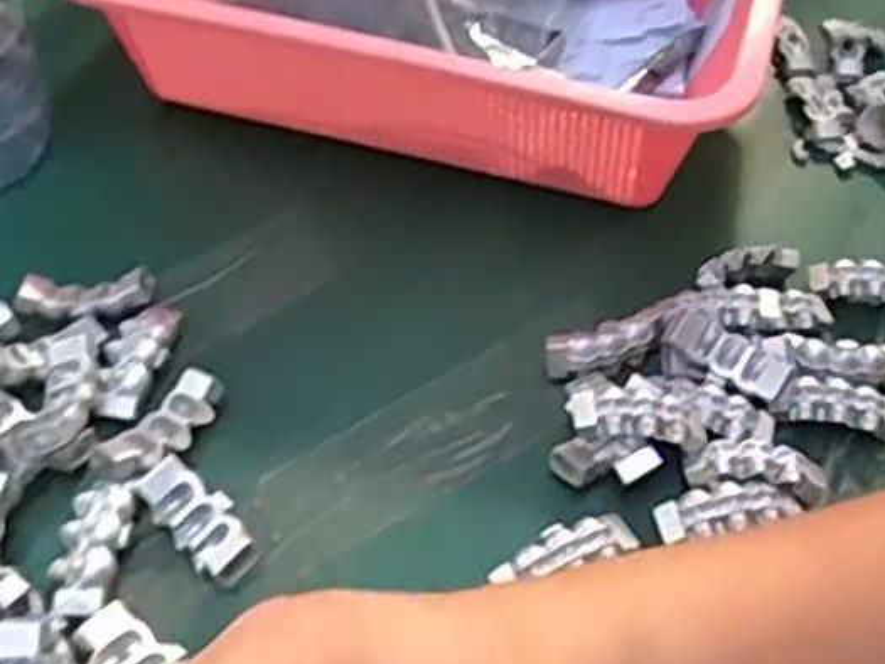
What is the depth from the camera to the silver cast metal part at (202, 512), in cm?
34.2
